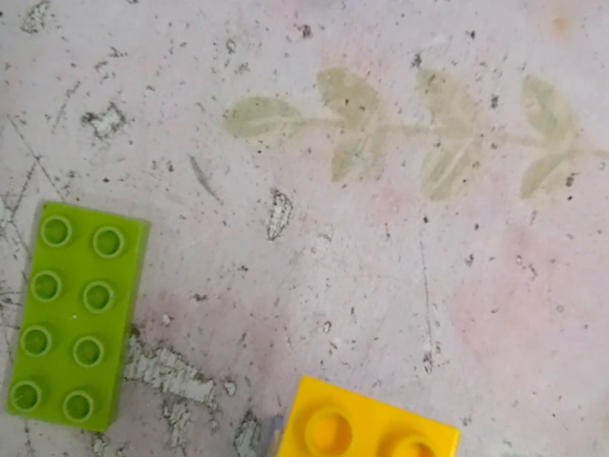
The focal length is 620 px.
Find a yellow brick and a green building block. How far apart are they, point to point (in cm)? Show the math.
Yellow brick: pixel (367, 449), depth ≈ 11.2 cm
Green building block: pixel (86, 243), depth ≈ 19.3 cm
Difference in the image plane ≈ 9.2 cm
Depth difference = 19.3 − 11.2 = 8.1 cm
Total distance = √(difference in the image plane² + depth difference²) = √(9.2² + 8.1²) = 12.3 cm
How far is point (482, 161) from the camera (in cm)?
20.6
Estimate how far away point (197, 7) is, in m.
0.202
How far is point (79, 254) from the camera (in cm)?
19.3
